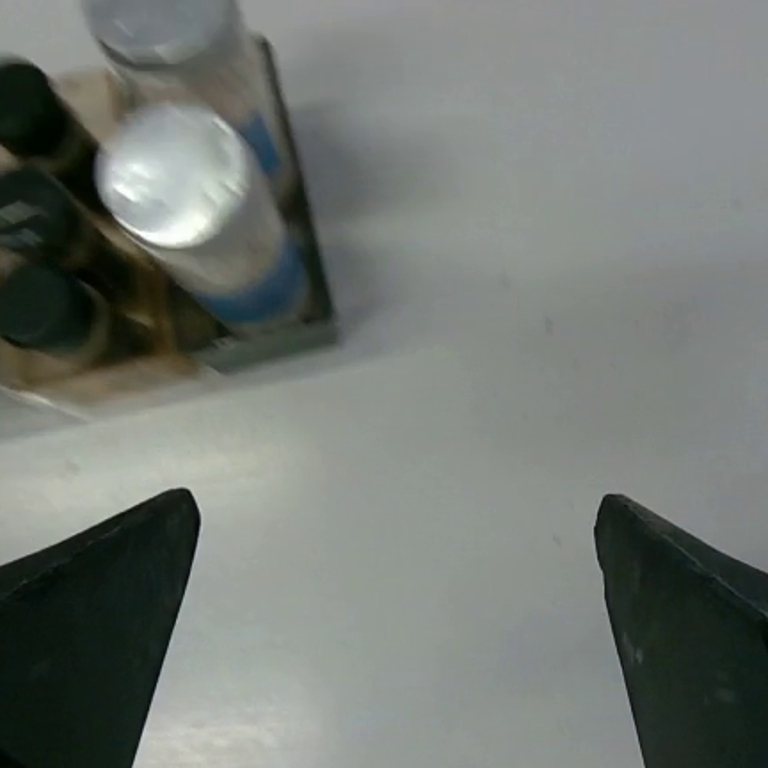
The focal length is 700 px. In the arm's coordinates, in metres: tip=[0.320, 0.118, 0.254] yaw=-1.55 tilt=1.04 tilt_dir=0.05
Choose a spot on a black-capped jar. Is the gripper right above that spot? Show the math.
Black-capped jar: pixel (45, 312)
Going straight down, the gripper lands at: (432, 526)
Error right in the picture ≈ -0.162 m
Error up in the picture ≈ 0.089 m
Picture right, in the arm's axes = (cos(yaw), sin(yaw)) = (cos(-1.55), sin(-1.55)) = (0.021, -1.000)
Picture up, in the arm's axes = (-sin(yaw), cos(yaw)) = (1.000, 0.021)
Move = error right × picture right + error up × picture up = -0.162 × (0.021, -1.000) + 0.089 × (1.000, 0.021) = (0.086, 0.164) m
Target = tip + move = (0.320, 0.118) + (0.086, 0.164) = (0.406, 0.282) m
Length of the move = √(0.086² + 0.164²) = 0.185 m
Lined up (within 0.02 m)? 0.185 ≥ 0.02, so no
